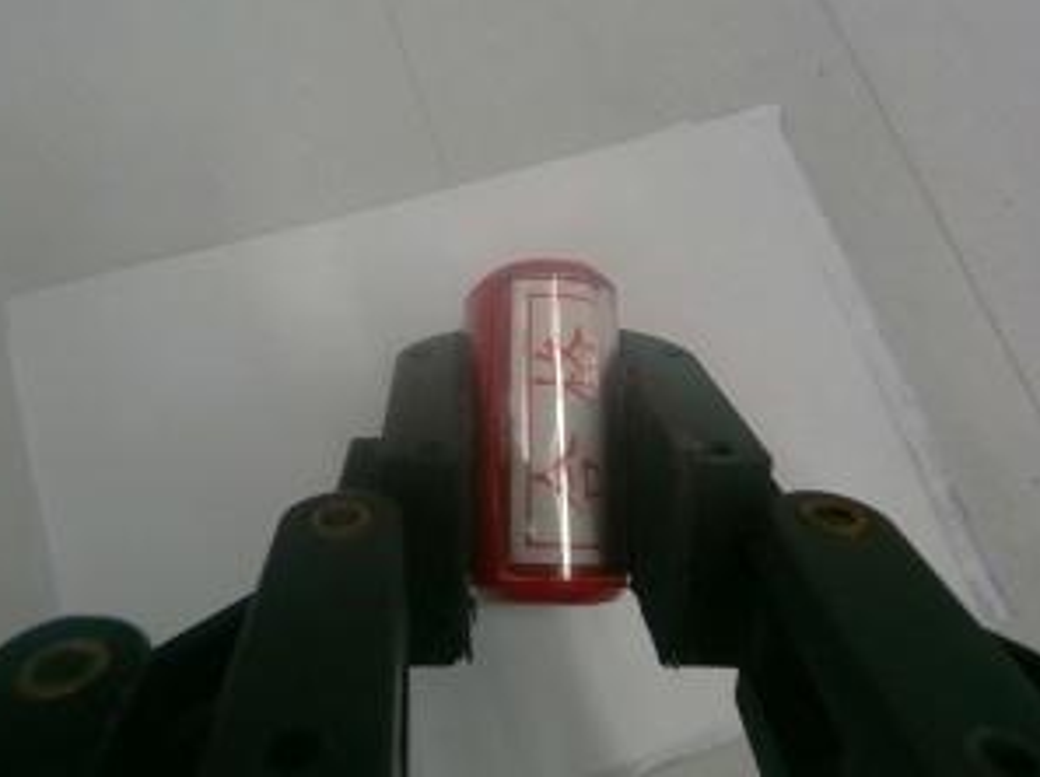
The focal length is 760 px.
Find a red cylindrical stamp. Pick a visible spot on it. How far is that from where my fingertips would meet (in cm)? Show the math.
Where the fingertips would meet: pixel (531, 400), depth ≈ 11.2 cm
Red cylindrical stamp: pixel (541, 306), depth ≈ 9.5 cm
Ahead = object depth − fingertip depth = 9.5 − 11.2 = -1.7 cm
Right of the fingertips ≈ 0.0 cm
Down from the fingertips ≈ -1.3 cm
Total distance = √(ahead² + right² + down²) = √((-1.7)² + 0.0² + (-1.3)²) = 2.1 cm
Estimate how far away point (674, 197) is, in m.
0.150
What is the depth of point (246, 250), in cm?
14.3
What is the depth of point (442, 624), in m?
0.077
